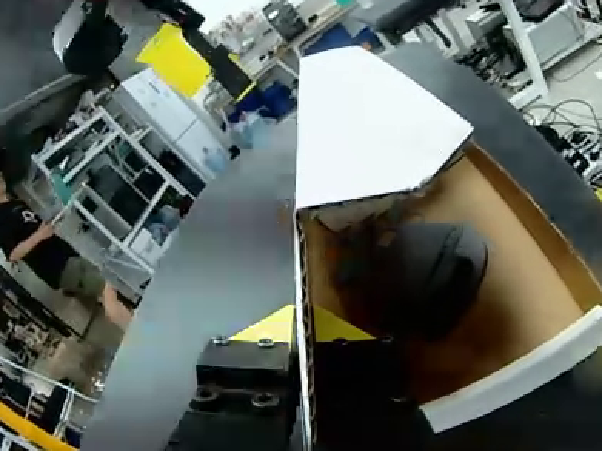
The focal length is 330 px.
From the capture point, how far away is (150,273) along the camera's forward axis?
2.92 metres

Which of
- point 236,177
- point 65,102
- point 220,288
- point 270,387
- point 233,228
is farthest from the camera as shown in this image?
point 65,102

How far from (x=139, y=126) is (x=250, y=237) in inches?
162.14

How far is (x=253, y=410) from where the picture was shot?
0.226 feet

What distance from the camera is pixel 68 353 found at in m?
3.38

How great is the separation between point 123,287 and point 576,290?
12.288ft

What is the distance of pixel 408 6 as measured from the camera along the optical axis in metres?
0.99

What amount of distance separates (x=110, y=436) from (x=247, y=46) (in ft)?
16.83

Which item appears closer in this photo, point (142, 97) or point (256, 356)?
point (256, 356)

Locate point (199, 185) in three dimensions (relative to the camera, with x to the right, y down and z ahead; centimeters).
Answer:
(-133.1, -50.7, 409.5)

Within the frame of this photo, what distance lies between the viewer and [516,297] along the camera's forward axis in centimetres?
14.0

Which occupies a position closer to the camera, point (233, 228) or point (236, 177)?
point (233, 228)

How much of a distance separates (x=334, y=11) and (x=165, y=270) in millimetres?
4296

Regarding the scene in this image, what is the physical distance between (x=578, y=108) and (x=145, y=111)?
14.155 ft

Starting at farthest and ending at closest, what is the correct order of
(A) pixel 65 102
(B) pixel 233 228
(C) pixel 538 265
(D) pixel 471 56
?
(A) pixel 65 102, (D) pixel 471 56, (B) pixel 233 228, (C) pixel 538 265

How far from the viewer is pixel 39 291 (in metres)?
2.99

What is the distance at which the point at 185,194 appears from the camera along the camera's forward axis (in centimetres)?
364.8

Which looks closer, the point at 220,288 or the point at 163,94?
the point at 220,288

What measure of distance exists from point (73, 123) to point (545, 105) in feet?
13.57

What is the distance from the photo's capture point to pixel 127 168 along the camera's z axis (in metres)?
3.61

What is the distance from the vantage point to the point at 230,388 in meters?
0.08

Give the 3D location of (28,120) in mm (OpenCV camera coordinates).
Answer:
(-3469, -1198, 2879)

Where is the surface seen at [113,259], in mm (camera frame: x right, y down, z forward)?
(-1904, 388, 2916)
